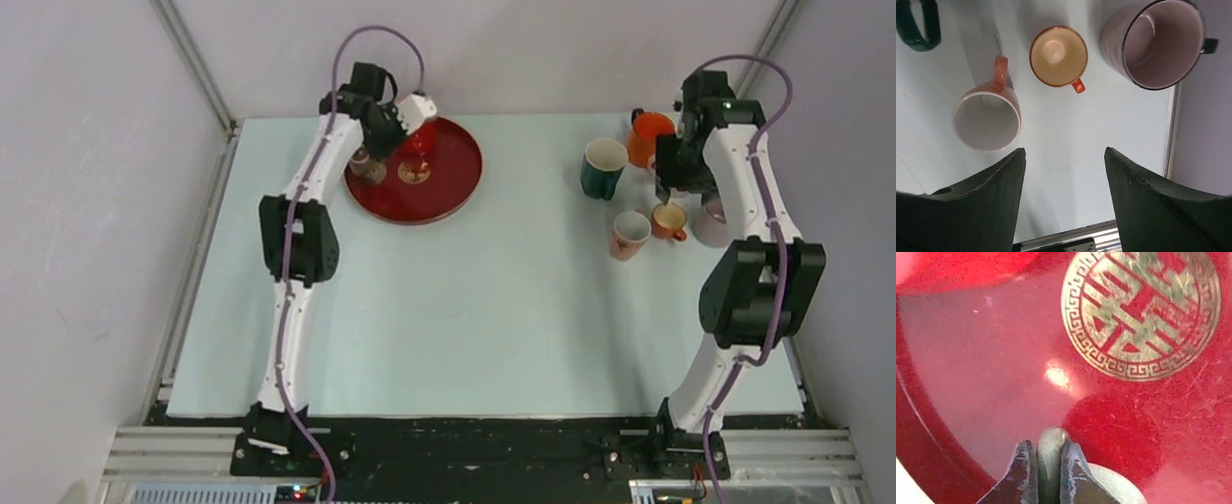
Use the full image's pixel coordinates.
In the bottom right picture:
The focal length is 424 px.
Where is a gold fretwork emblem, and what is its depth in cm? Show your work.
Location: (1140, 301)
Opposite edges: (1061, 301), (1220, 301)
Apparent size = 1220 - 1061 = 159 px
Real size: about 7.1 cm
Depth = focal length * real size / apparent size = 424 * 7.1 / 159 = 18.9 cm
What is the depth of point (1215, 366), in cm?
18.9
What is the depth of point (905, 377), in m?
0.240
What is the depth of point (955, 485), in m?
0.245
